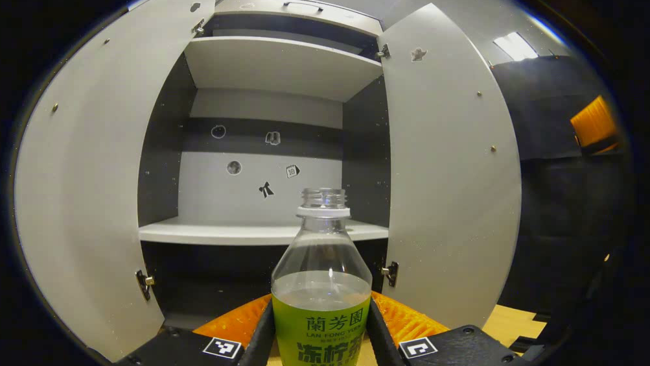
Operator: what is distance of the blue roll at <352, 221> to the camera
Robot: I can't spot any blue roll.
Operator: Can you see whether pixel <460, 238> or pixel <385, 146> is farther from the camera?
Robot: pixel <385, 146>
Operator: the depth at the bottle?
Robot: 0.087 m
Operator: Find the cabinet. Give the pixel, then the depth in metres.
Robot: <271, 160>, 0.564 m
